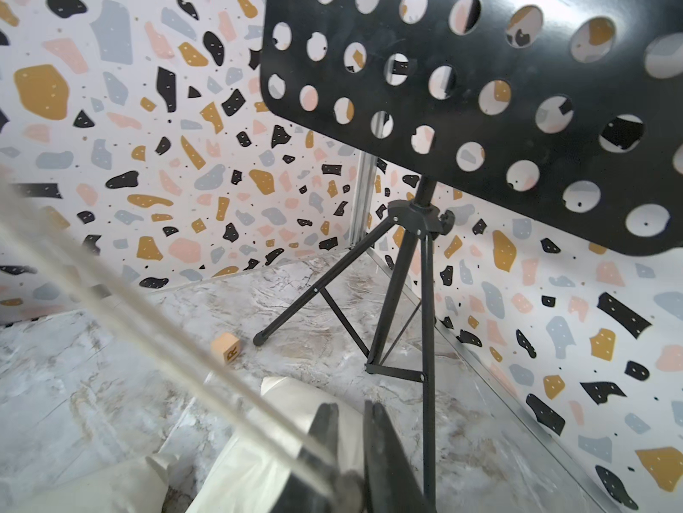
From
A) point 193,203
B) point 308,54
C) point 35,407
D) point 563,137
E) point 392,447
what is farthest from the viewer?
point 193,203

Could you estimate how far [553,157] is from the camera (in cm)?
20.7

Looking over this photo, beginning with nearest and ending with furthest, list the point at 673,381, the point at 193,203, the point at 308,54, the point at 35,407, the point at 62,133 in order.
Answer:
the point at 308,54 → the point at 673,381 → the point at 35,407 → the point at 62,133 → the point at 193,203

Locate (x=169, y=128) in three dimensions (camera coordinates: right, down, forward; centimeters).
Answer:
(-29.0, -20.3, 49.9)

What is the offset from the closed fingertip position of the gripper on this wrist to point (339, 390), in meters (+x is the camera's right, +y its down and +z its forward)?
(-0.007, 0.137, 0.337)

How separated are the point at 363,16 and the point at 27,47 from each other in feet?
1.480

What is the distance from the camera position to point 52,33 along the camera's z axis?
1.284 ft

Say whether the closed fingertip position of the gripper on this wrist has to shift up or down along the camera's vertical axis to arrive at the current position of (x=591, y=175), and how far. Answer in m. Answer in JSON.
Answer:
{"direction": "up", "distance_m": 0.104}

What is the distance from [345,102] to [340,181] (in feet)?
1.398

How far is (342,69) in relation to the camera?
0.272 m

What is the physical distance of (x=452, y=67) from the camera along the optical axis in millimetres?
224

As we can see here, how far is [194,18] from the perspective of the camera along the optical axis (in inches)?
17.56

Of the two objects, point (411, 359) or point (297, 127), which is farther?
point (297, 127)

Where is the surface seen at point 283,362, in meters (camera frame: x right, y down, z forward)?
(-0.091, 0.157, 0.461)

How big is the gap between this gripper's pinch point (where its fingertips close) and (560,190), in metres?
0.222

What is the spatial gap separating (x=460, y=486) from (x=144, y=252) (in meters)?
0.637

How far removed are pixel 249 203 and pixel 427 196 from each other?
0.433 m

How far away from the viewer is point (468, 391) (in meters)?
0.455

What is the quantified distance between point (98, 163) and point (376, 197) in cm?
53.8

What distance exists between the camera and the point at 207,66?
1.581 feet

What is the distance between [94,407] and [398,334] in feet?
1.479

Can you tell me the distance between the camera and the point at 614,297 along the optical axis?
33.9cm

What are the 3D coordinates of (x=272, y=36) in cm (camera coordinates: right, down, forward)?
(-7.0, -21.1, 29.9)

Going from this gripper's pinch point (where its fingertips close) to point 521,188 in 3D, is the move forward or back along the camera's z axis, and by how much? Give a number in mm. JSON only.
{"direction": "forward", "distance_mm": 130}

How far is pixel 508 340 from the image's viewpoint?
47.3cm

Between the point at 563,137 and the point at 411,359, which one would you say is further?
the point at 411,359
